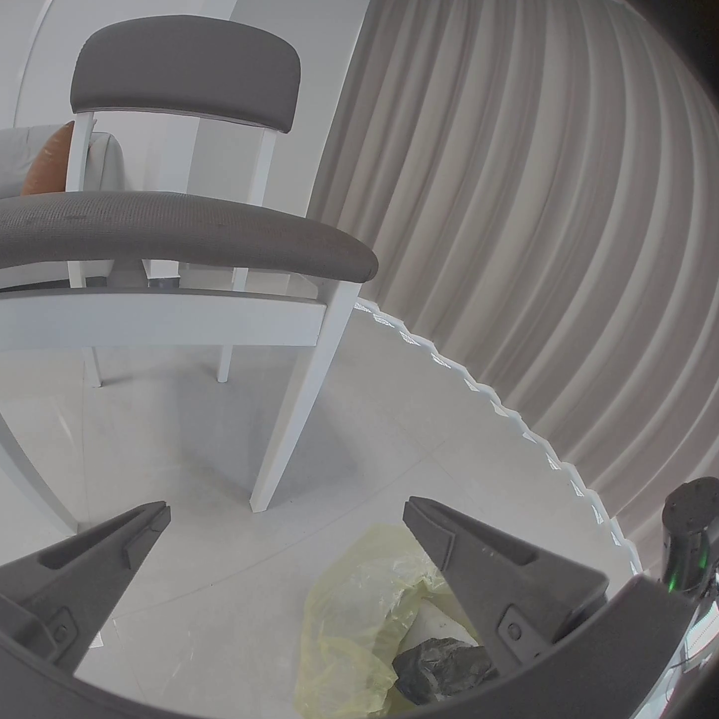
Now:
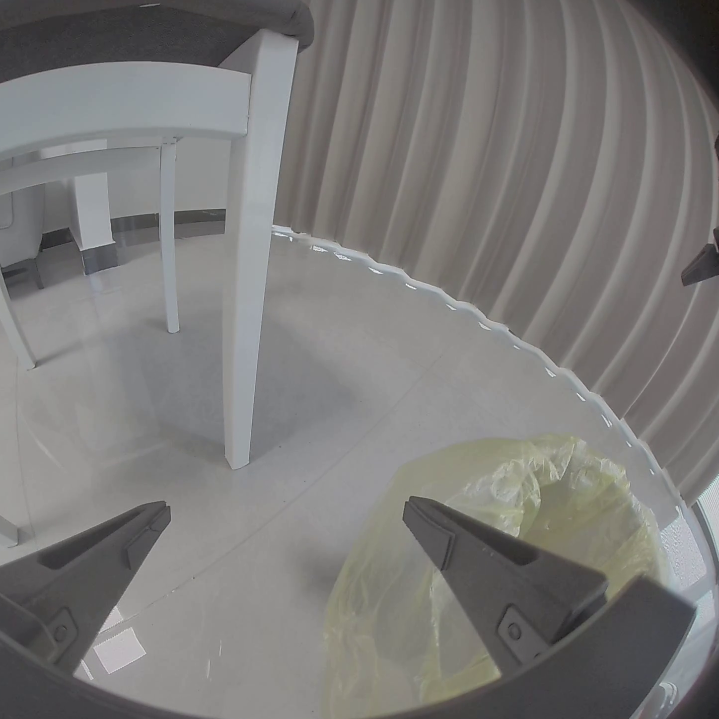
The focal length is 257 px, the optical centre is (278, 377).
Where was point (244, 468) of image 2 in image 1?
[262, 513]
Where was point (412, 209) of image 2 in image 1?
[452, 288]
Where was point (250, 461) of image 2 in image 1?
[267, 508]
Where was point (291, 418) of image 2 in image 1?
[304, 479]
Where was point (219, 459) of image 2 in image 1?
[244, 502]
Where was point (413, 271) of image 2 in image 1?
[442, 346]
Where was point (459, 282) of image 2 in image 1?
[483, 365]
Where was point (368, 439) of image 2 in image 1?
[361, 508]
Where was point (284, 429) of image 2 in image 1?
[297, 487]
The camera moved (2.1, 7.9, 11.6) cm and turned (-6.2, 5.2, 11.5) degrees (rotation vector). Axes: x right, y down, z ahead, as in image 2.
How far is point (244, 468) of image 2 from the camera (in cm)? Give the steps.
In image 1: (262, 513)
Lens distortion: too large to triangulate
Estimated depth ≈ 34.9 cm
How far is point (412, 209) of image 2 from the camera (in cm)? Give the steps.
In image 1: (452, 288)
Lens distortion: too large to triangulate
Estimated depth ≈ 104.5 cm
